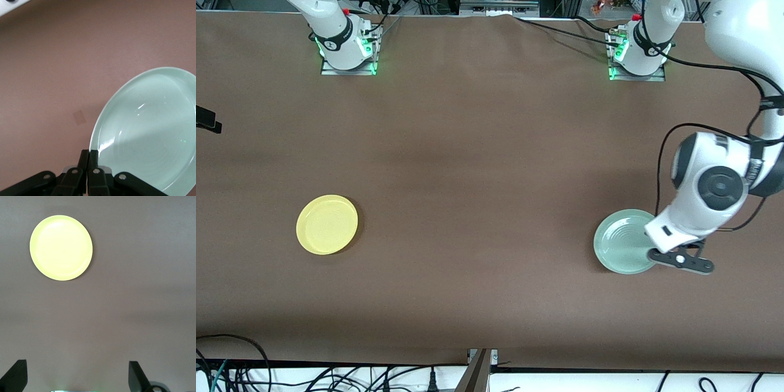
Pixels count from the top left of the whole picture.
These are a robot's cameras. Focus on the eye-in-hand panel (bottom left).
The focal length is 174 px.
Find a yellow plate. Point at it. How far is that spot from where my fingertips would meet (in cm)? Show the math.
Where the fingertips would meet: at (79, 365), depth ≈ 16.4 cm
Yellow plate: at (61, 247), depth ≈ 52.1 cm
Forward = object depth − fingertip depth = 52.1 − 16.4 = 35.7 cm
Right of the fingertips ≈ -7.8 cm
Down from the fingertips ≈ -22.6 cm
Distance = √(forward² + right² + down²) = √(35.7² + (-7.8)² + (-22.6)²) = 43.0 cm
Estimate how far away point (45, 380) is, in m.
0.678
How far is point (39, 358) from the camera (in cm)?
64.7
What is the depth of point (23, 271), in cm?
54.9
